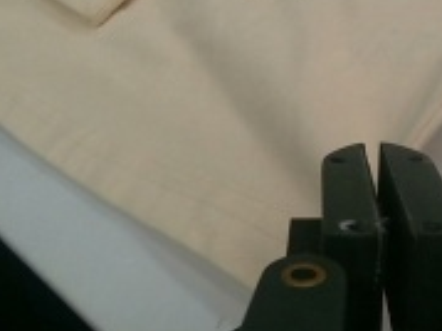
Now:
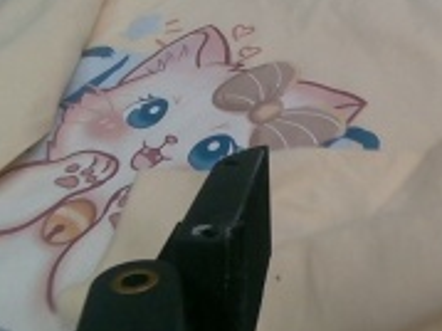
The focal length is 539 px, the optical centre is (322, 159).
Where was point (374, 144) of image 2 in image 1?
out of view
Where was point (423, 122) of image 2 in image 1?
out of view
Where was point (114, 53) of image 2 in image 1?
out of view
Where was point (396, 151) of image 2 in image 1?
out of view
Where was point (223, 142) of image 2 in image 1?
out of view
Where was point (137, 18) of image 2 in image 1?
out of view
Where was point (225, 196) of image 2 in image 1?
on the gripper
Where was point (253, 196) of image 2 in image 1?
on the gripper
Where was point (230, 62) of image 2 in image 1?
out of view
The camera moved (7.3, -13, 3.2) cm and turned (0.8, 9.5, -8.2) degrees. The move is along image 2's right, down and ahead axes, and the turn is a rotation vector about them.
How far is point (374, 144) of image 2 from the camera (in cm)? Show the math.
Same point in image 1: out of view, so can't triangulate
Depth ≈ 22.6 cm
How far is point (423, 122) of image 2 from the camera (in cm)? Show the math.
Same point in image 1: out of view, so can't triangulate
Depth ≈ 23.1 cm
